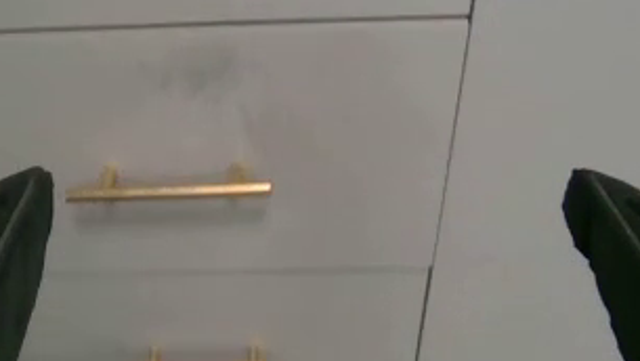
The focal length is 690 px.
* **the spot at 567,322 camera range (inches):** 25
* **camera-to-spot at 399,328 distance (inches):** 24
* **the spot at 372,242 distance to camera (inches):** 21
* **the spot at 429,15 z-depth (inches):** 17
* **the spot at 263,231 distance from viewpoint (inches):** 21
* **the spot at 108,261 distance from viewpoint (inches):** 21
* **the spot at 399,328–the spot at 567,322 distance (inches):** 6
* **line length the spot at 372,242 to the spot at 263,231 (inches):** 3
